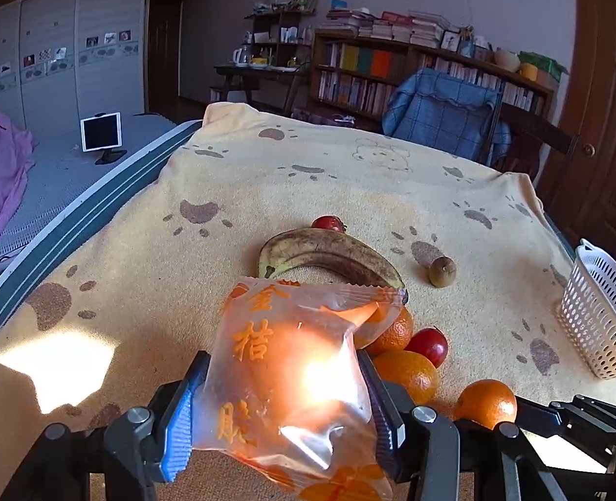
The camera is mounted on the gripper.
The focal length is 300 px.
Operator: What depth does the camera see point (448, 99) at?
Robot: 118.0 centimetres
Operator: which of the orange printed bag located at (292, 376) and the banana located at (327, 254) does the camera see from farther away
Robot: the banana
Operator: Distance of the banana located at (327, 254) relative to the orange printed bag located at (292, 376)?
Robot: 15.6 centimetres
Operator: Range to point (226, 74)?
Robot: 243.6 centimetres
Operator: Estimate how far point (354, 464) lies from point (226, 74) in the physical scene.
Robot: 303.7 centimetres
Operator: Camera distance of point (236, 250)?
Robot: 25.1 centimetres
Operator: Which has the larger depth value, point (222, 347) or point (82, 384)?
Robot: point (82, 384)
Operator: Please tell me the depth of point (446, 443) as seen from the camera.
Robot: 5.9 centimetres
